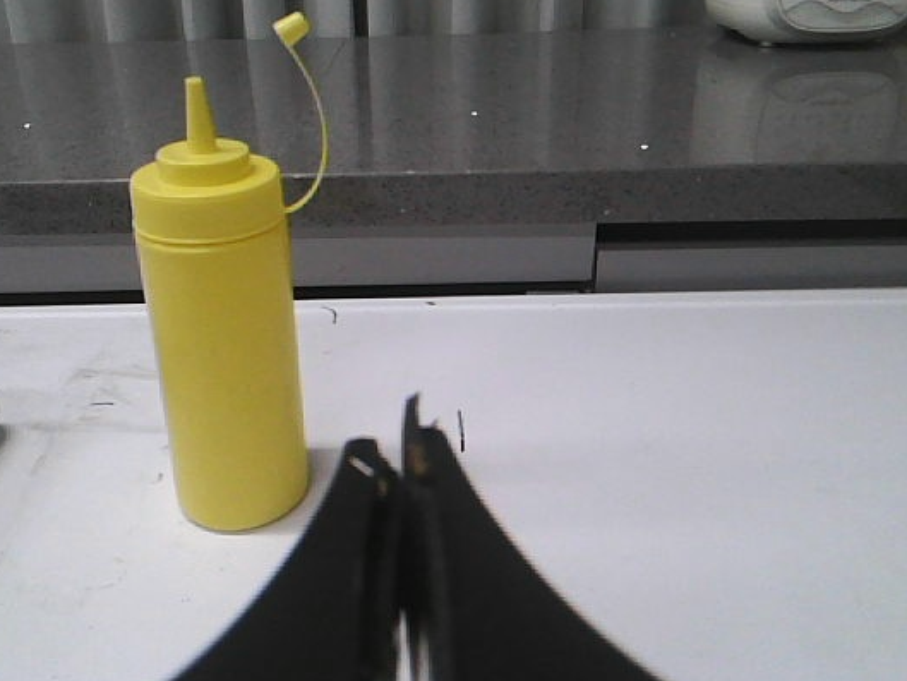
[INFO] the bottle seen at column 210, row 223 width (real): 0.059 meters
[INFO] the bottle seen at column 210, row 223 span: 0.200 meters
